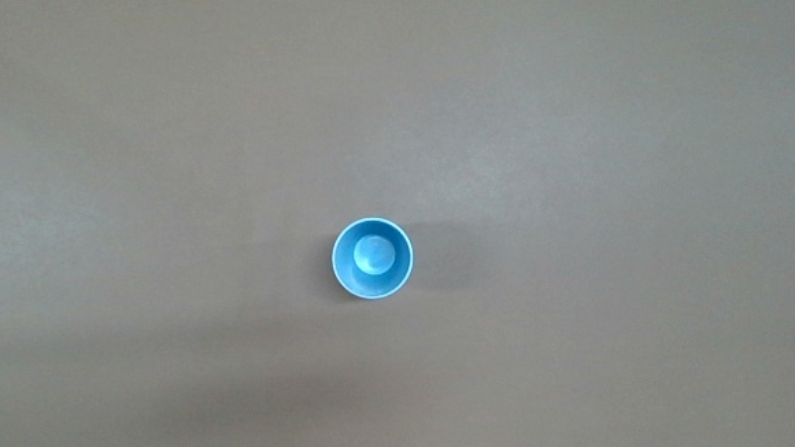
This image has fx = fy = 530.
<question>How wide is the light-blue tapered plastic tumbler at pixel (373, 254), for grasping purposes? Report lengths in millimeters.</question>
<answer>89 millimeters</answer>
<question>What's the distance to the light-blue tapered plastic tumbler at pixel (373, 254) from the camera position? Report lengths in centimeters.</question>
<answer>62.0 centimeters</answer>
